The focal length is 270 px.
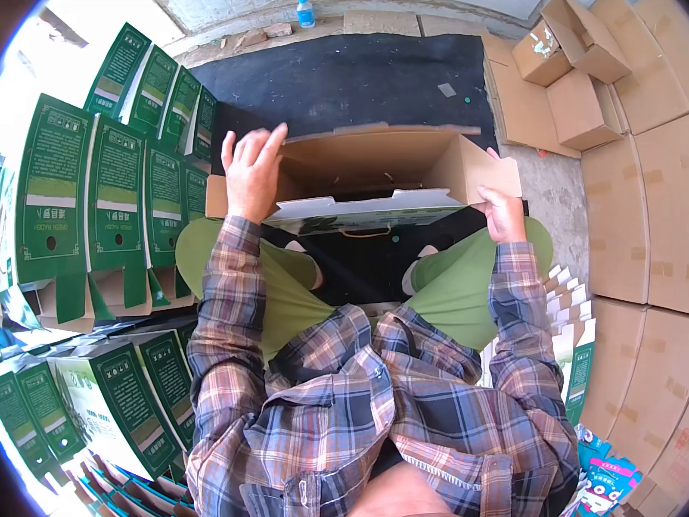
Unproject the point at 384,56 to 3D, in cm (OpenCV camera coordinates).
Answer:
(12.8, -71.6, 72.4)

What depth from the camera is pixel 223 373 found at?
0.893 ft

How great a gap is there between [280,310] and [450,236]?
0.540 m

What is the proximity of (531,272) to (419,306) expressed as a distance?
0.687 ft

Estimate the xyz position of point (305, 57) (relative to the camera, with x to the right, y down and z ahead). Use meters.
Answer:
(-0.154, -0.720, 0.740)

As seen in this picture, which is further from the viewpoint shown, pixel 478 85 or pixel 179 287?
pixel 478 85

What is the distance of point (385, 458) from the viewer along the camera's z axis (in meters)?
0.158

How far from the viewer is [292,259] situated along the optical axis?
0.590 meters

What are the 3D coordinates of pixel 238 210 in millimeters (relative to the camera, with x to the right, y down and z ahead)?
(-145, -65, 334)

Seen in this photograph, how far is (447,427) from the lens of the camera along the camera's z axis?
0.196 meters

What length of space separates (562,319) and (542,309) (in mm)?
591

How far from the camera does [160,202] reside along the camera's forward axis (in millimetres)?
427

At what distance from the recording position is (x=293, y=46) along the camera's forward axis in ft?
2.474

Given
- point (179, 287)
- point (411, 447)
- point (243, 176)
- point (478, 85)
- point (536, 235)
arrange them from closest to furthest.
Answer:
point (411, 447) → point (243, 176) → point (536, 235) → point (179, 287) → point (478, 85)

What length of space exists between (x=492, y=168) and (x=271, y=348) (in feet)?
1.534

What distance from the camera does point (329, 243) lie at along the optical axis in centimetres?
77.0

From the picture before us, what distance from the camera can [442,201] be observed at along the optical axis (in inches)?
13.67

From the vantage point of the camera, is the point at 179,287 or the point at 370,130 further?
the point at 179,287

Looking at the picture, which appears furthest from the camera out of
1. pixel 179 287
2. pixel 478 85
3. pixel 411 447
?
pixel 478 85

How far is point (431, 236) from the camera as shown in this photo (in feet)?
2.430

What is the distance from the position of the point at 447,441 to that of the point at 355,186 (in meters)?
0.646

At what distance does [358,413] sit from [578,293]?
3.082 feet
